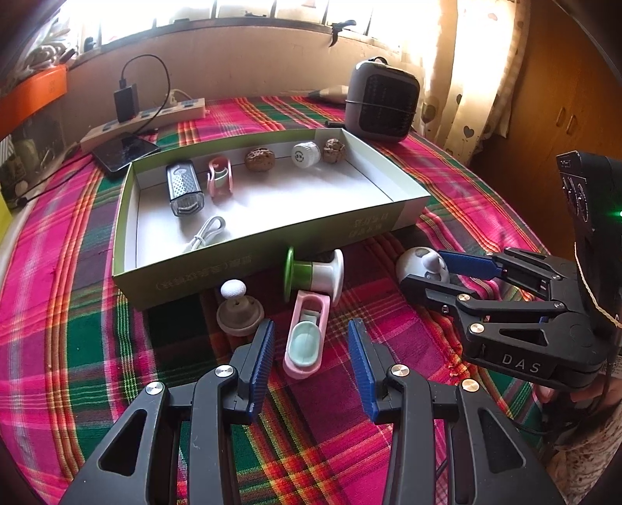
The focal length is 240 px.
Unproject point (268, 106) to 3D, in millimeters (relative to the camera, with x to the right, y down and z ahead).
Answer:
(-86, -325, 410)

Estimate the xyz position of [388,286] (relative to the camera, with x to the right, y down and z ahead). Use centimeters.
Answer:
(5.5, 1.5, 16.3)

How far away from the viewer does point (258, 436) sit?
9.3 cm

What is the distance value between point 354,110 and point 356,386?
13.76 inches

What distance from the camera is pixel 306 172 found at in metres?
0.238

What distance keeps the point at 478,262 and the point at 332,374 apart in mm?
134

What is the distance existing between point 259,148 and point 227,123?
0.175 m

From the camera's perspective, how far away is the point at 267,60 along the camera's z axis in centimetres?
41.3

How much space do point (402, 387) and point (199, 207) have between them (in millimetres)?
180

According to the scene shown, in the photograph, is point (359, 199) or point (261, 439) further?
point (359, 199)

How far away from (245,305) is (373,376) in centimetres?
7.4

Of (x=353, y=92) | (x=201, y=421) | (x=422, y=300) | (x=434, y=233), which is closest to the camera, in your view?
(x=201, y=421)

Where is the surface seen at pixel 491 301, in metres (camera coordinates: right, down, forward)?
(0.096, 0.020, 0.100)

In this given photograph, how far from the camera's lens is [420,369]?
12.6cm

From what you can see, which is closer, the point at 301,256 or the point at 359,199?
the point at 301,256

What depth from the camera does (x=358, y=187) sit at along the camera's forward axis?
0.769ft

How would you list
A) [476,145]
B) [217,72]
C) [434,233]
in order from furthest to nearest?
[476,145] > [217,72] > [434,233]

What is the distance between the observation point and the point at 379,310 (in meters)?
0.149

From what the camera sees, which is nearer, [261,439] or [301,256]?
[261,439]

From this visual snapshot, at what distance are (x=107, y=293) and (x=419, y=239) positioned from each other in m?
0.256

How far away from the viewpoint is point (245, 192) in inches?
7.95

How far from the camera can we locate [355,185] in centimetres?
23.7

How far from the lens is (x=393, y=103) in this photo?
0.947ft
